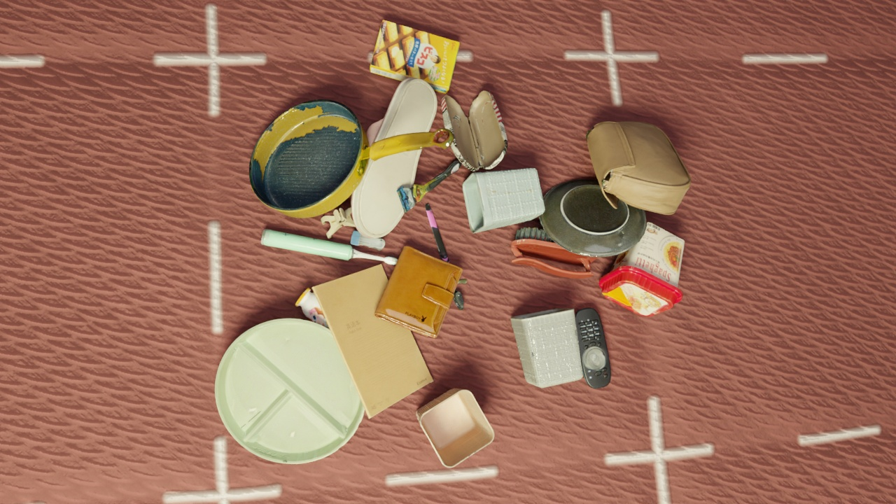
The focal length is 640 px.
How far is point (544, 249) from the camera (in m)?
1.050
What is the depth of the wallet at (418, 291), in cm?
103.0
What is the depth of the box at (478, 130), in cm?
105.6
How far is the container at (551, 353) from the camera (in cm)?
105.0
